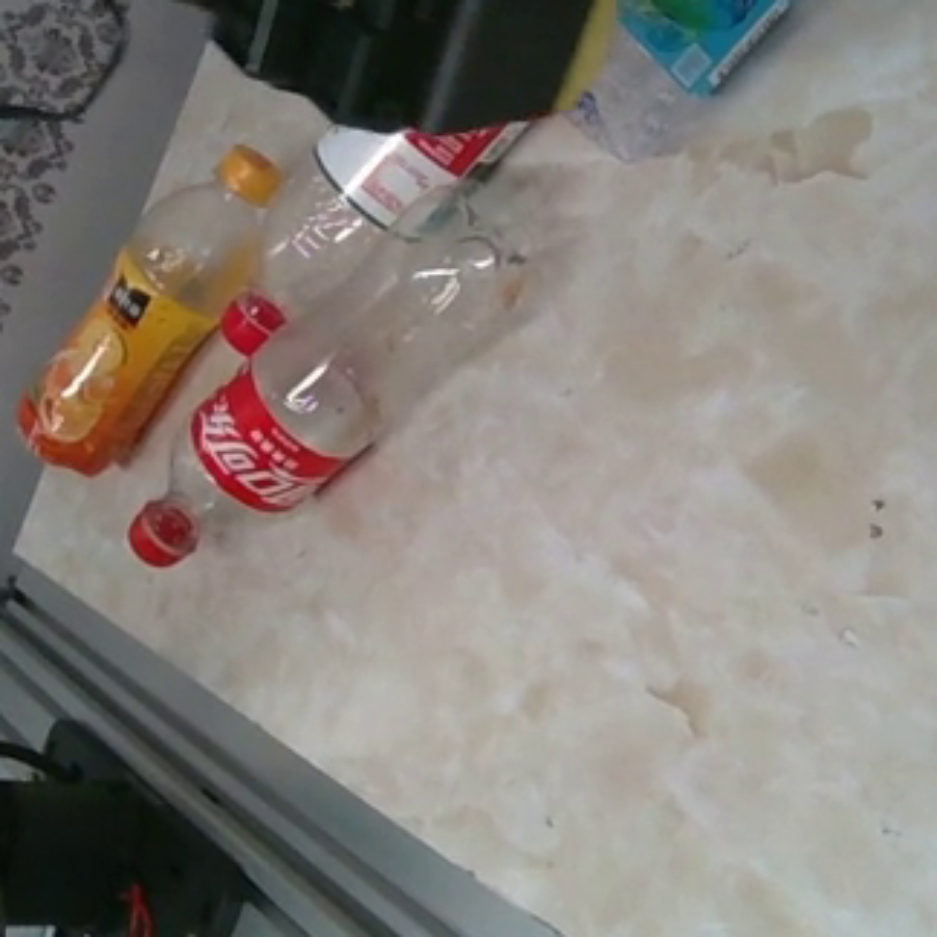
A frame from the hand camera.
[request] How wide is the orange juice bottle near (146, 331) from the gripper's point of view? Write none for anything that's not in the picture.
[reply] 5.5 centimetres
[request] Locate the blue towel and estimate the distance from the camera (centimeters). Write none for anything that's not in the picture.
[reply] none
